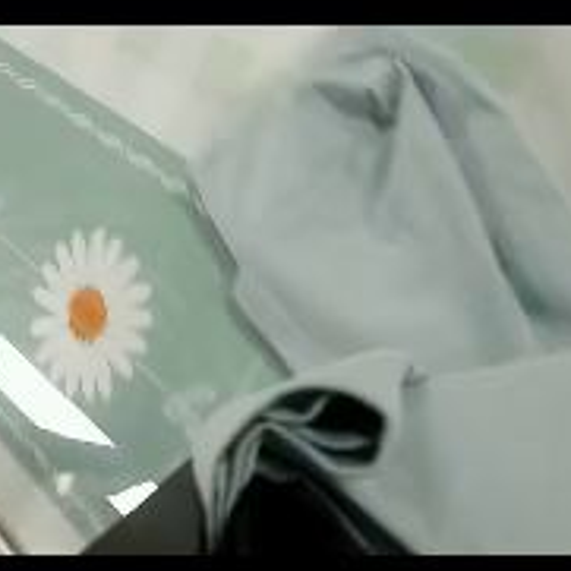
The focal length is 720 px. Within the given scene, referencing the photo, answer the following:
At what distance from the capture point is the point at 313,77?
0.46 meters

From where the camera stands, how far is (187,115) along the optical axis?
50.8cm

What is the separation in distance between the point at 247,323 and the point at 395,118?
0.15 meters

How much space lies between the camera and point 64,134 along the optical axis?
0.57m

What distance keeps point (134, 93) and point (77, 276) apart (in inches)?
5.65

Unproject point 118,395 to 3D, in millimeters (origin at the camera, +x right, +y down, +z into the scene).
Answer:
(-123, 82, 522)

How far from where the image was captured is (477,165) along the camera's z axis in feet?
1.34

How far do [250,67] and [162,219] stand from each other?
0.12 metres

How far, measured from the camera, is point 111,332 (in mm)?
528

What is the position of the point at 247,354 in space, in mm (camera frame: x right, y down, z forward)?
(-25, 45, 471)

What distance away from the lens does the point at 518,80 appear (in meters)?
0.40

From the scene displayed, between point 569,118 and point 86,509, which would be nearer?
point 569,118

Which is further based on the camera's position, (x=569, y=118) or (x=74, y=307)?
(x=74, y=307)

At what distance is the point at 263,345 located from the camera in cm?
46.6

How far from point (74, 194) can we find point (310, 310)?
0.743ft

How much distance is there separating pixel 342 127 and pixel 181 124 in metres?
0.12

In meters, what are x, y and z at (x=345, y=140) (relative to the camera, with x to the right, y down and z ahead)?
(0.036, -0.088, 0.453)

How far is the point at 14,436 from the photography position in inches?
22.48

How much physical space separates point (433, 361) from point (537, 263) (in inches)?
2.91

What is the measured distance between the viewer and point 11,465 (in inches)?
22.50
